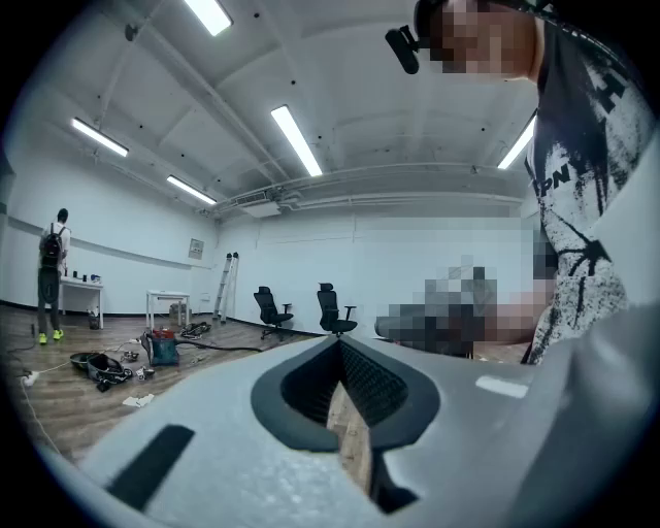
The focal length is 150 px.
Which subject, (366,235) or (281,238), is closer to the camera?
(366,235)

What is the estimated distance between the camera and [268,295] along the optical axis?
3426mm

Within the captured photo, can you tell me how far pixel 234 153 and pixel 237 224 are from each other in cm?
239.4

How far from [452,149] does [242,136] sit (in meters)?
3.95

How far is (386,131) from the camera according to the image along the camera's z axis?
2216 millimetres

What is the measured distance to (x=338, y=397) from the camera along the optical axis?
4.087ft

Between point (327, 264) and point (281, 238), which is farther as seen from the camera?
point (281, 238)

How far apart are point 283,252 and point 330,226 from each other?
130.3cm

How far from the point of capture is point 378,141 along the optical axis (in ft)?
8.06

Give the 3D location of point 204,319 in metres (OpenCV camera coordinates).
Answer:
(-3.513, 1.541, 3.320)

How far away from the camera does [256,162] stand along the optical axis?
2.50 m

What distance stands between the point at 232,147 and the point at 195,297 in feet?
13.60

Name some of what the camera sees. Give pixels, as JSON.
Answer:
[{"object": "vacuum cleaner", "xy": [162, 347]}]

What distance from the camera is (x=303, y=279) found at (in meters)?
3.40

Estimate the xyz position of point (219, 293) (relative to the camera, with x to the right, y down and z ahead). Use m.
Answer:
(-3.231, 0.877, 3.693)

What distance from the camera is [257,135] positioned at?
207.9 centimetres

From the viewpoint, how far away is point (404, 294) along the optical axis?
2838 mm

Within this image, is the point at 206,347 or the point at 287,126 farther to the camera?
the point at 206,347
